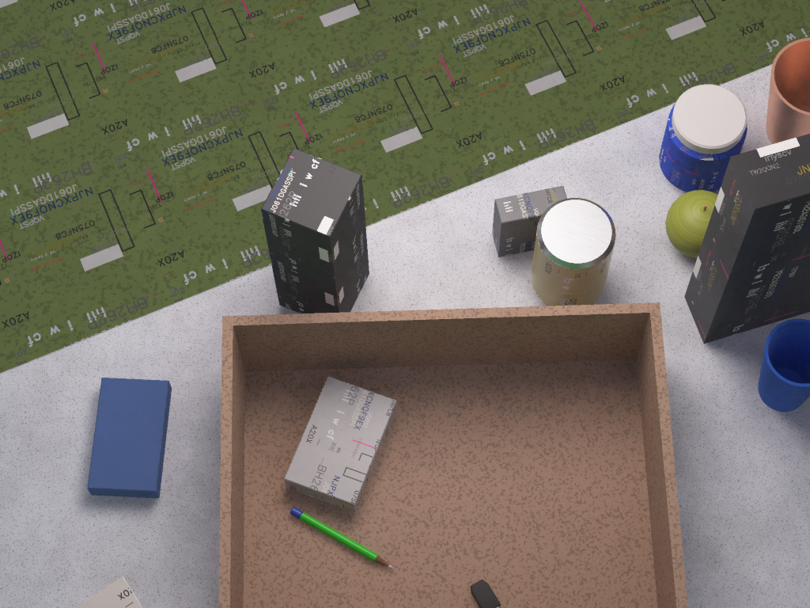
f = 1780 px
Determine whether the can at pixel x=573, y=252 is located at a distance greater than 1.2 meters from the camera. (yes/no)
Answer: Yes.
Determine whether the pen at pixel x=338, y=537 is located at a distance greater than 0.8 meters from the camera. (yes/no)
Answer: Yes.
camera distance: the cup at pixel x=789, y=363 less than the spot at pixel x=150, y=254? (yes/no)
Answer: Yes.
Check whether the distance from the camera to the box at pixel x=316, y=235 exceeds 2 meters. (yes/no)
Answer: No.
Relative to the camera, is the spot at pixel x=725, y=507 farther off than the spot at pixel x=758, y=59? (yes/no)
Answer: No.
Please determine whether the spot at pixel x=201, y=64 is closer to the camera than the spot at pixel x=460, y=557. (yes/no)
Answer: No.
